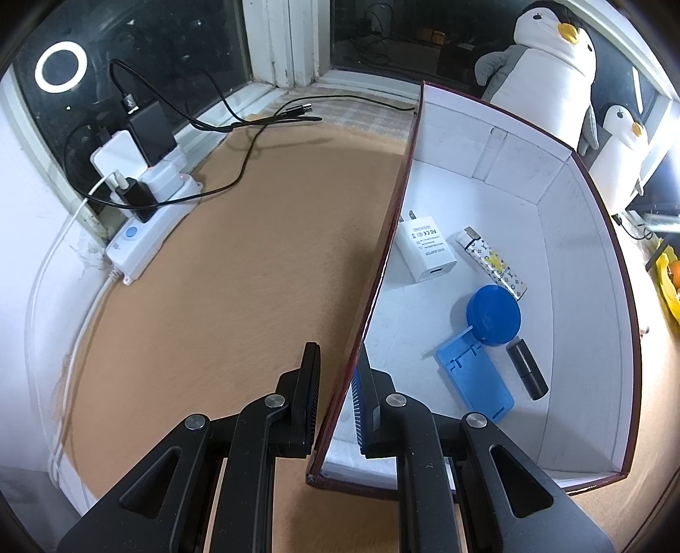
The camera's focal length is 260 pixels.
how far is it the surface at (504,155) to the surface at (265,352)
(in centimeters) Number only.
31.2

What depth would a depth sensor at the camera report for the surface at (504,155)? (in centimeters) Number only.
22.4

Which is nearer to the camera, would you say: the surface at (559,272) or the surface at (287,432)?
surface at (287,432)

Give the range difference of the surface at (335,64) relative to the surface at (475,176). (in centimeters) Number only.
12.0

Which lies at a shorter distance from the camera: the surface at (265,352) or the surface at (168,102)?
surface at (265,352)

